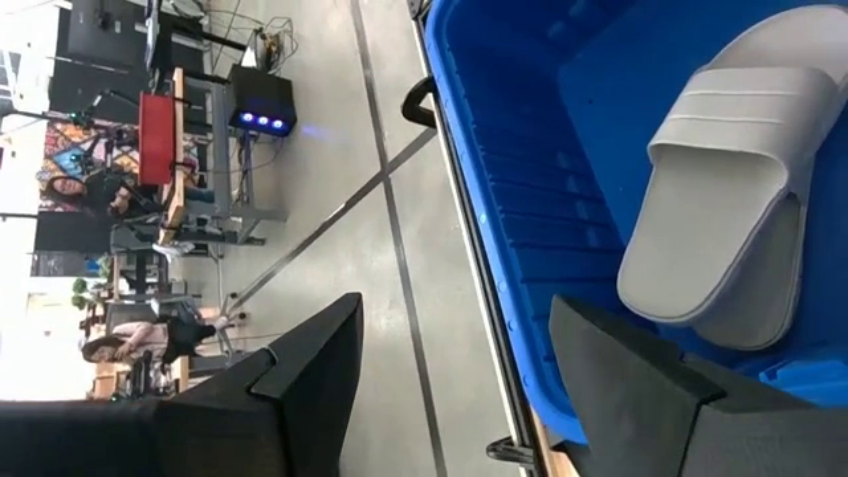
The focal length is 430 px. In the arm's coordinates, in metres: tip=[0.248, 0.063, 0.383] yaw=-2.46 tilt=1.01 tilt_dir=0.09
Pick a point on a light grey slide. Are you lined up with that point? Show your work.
Light grey slide: at (710, 264)
Going straight down, the gripper lands at: (823, 307)
Offset right in the image ~ -0.048 m
Offset up in the image ~ 0.033 m
Image right, in the arm's axes = (cos(yaw), sin(yaw)) = (cos(-2.46), sin(-2.46)) = (-0.777, -0.630)
Image up, in the arm's axes = (-sin(yaw), cos(yaw)) = (0.630, -0.777)
Move = offset right * image right + offset up * image up = -0.048 * (-0.777, -0.630) + 0.033 * (0.630, -0.777) = (0.058, 0.005) m
Target = tip + move = (0.248, 0.063) + (0.058, 0.005) = (0.306, 0.068) m
Distance to move = sqrt(0.058**2 + 0.005**2) = 0.058 m
Lined up (within 0.02 m)? 0.058 >= 0.02, so no
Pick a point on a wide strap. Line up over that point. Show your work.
Wide strap: at (746, 110)
Going straight down, the gripper lands at: (823, 307)
Offset right in the image ~ -0.010 m
Offset up in the image ~ 0.142 m
Image right, in the arm's axes = (cos(yaw), sin(yaw)) = (cos(-2.46), sin(-2.46)) = (-0.777, -0.630)
Image up, in the arm's axes = (-sin(yaw), cos(yaw)) = (0.630, -0.777)
Move = offset right * image right + offset up * image up = -0.010 * (-0.777, -0.630) + 0.142 * (0.630, -0.777) = (0.097, -0.104) m
Target = tip + move = (0.248, 0.063) + (0.097, -0.104) = (0.345, -0.041) m
Distance to move = sqrt(0.097**2 + (-0.104)**2) = 0.142 m
Lined up to begin with (within 0.02 m)? 0.142 >= 0.02, so no
